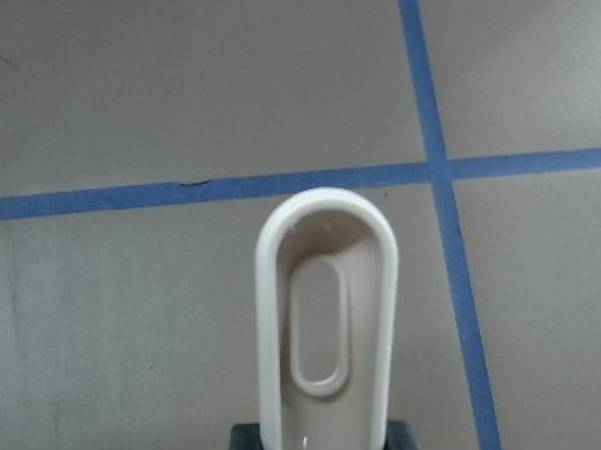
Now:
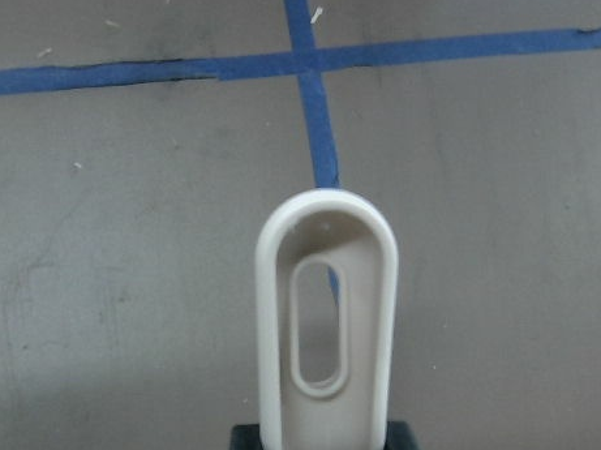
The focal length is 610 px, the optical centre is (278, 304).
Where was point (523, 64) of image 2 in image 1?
[118, 219]
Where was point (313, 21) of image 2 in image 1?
out of view
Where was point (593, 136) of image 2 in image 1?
[189, 292]
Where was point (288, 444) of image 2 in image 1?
moved
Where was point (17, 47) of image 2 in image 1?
out of view
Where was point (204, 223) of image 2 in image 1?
out of view
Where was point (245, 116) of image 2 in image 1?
out of view
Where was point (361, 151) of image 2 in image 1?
out of view
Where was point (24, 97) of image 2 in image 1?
out of view
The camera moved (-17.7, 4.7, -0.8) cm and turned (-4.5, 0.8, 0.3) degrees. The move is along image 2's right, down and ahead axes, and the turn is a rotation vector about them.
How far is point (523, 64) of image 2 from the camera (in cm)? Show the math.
Match in image 1: (118, 219)
Lens distortion: small
Corrected for the turn = (118, 219) rotated by (4.5, -0.8, -0.3) degrees = (106, 170)
Disparity in x = 106 - 523 = -417 px
Pixels from centre = 106 - 278 = -172 px
Depth = (focal length * move right - pixels from centre * move ahead) / disparity = (610 * (-17.7) - (-172) * (-0.8)) / (-417) = (-10797 - 137.6) / (-417) = -10934.6 / (-417) = 26.2 cm
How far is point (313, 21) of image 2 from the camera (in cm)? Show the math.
Match in image 1: out of view, so can't triangulate
Depth ~ 25.3 cm
